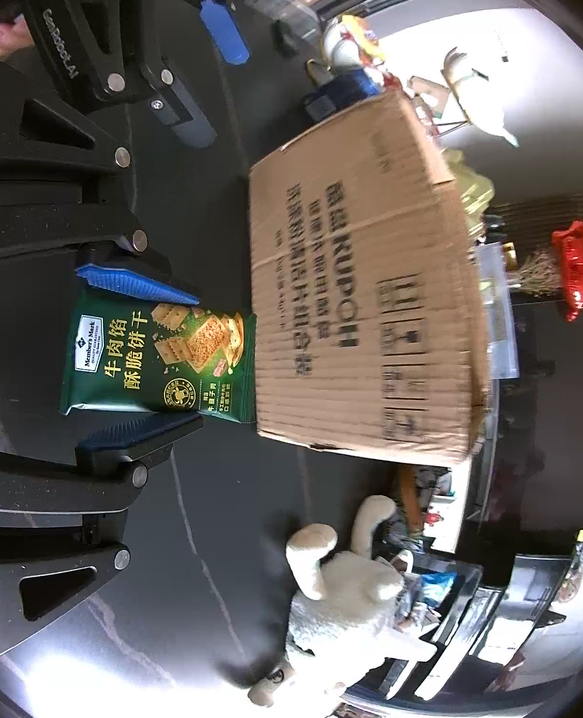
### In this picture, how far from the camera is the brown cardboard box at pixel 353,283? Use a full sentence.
The scene depth at the brown cardboard box at pixel 353,283 is 15.4 cm.

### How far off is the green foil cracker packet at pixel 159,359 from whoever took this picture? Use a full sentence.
From where the picture was taken, the green foil cracker packet at pixel 159,359 is about 10.5 cm away.

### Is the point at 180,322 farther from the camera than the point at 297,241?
no

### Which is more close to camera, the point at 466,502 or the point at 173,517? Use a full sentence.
Looking at the point at 466,502 and the point at 173,517, the camera sits closer to the point at 173,517.

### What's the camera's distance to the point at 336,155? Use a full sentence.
The distance from the camera to the point at 336,155 is 15.4 cm.

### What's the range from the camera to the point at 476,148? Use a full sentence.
The distance from the camera to the point at 476,148 is 181.6 cm.

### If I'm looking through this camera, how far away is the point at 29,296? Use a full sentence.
The camera sees the point at 29,296 at a depth of 11.2 cm.

